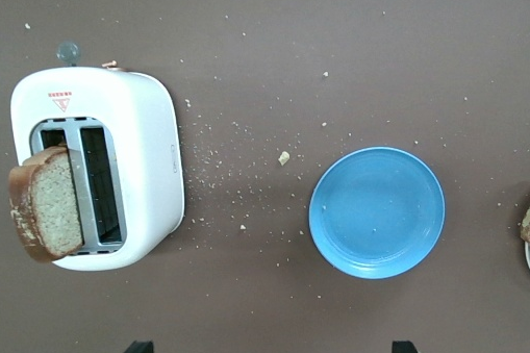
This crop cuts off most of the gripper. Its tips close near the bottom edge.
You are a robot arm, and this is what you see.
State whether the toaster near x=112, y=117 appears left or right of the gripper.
Left.
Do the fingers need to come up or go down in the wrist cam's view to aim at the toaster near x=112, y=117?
Up.
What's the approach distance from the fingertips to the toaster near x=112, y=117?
26.1 centimetres.
